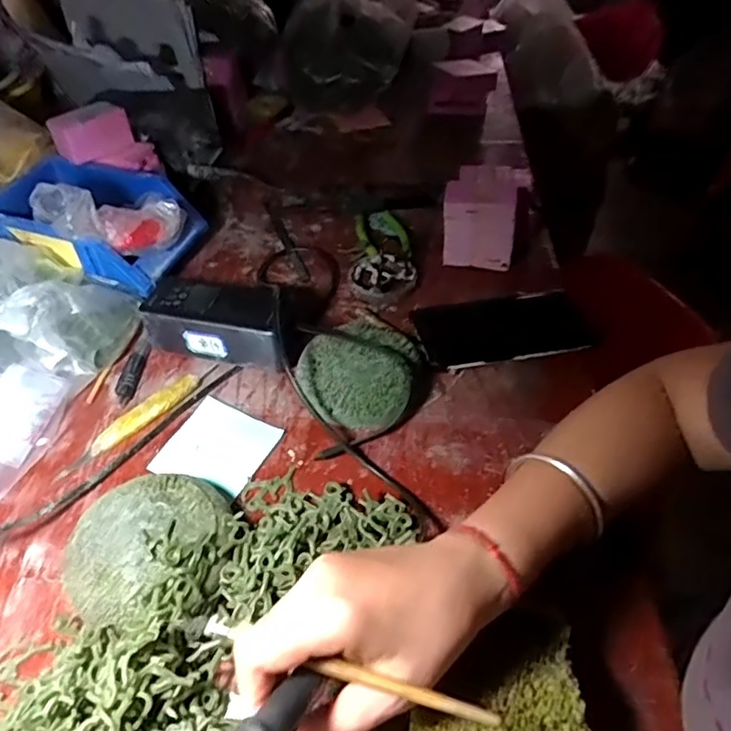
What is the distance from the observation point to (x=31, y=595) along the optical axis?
38.7 centimetres

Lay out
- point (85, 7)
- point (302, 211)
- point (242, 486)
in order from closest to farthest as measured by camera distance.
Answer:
point (242, 486) → point (302, 211) → point (85, 7)

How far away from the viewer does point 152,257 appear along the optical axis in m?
0.569

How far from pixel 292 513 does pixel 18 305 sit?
0.266 metres

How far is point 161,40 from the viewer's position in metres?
0.785

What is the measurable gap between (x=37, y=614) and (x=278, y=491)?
0.170 m

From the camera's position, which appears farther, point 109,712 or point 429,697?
point 109,712

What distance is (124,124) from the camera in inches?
25.17

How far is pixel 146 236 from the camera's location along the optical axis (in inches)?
22.21

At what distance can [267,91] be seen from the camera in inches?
39.10

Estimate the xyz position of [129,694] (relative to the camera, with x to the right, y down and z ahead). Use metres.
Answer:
(-0.120, 0.167, 0.300)

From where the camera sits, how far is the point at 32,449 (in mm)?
461

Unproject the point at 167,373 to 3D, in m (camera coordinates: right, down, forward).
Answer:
(-0.176, 0.007, 0.527)

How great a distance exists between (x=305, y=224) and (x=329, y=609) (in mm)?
500

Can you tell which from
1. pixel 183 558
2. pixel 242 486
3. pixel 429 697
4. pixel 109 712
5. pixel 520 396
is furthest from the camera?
pixel 520 396

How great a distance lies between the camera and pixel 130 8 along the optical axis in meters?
0.771

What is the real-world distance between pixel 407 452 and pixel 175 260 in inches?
12.59

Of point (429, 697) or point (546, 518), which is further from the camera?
point (546, 518)

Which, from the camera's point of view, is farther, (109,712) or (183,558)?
(183,558)

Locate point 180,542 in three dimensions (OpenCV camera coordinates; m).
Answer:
(-0.116, 0.111, 0.371)

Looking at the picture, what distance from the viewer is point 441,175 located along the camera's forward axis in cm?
74.2

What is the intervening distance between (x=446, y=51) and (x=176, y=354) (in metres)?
0.814

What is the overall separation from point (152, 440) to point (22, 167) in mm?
371
